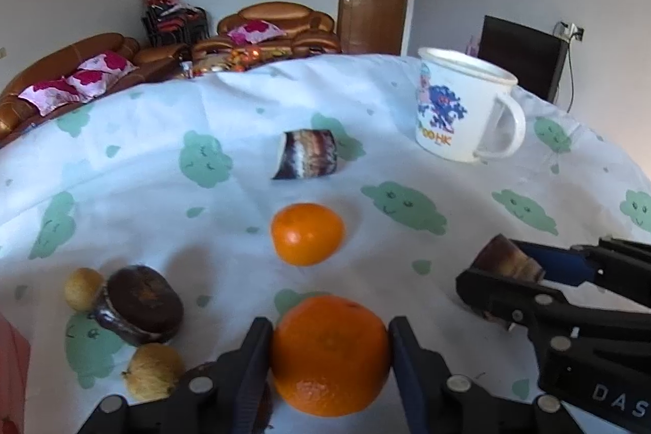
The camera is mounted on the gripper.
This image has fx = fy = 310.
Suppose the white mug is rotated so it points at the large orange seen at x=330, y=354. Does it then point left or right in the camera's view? left
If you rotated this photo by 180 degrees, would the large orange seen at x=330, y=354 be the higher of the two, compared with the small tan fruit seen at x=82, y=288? yes
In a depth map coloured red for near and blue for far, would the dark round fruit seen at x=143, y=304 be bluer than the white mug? no
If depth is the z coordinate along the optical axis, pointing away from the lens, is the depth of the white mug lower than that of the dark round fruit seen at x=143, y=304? no
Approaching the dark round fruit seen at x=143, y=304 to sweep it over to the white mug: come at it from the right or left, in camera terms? left
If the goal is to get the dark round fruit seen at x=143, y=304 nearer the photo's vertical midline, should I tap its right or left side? left
